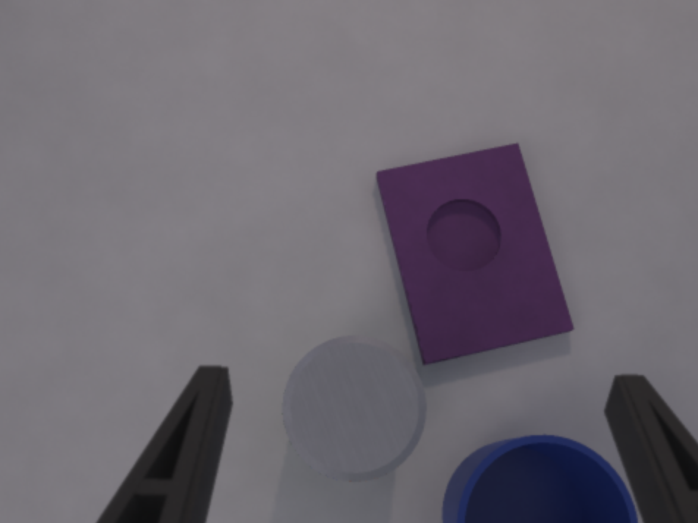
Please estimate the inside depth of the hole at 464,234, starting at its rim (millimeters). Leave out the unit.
7
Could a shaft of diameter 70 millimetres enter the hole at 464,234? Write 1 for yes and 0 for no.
0
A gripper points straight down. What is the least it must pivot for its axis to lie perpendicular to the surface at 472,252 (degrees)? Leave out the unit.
0
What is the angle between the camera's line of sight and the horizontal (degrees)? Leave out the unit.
76
